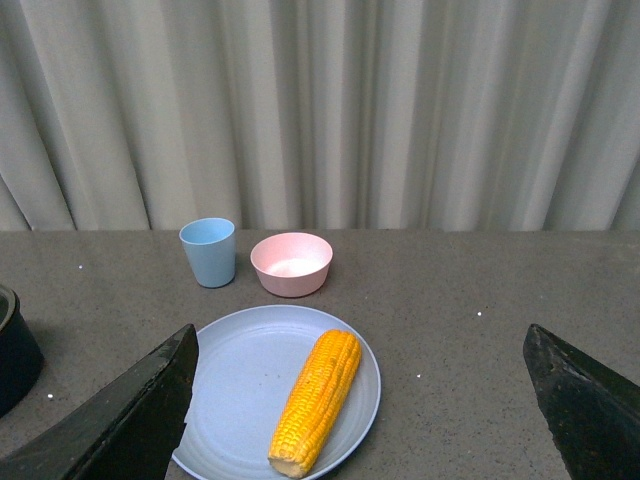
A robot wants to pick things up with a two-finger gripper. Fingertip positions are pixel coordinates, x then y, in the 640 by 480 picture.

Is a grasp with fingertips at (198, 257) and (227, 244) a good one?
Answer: No

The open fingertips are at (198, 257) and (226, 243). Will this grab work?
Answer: No

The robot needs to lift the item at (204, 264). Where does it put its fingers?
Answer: [[178, 253], [241, 243]]

